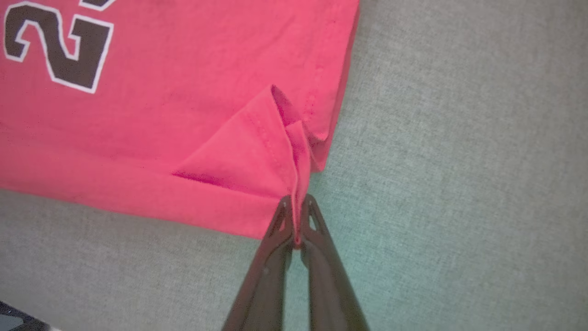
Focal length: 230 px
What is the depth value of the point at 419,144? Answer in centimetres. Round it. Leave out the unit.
14
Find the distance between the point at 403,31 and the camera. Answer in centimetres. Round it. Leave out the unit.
14
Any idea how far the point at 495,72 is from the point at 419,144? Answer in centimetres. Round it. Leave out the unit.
7
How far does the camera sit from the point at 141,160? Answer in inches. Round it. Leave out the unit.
5
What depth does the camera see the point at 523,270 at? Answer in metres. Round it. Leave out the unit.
0.14
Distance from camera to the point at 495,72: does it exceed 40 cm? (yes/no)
No
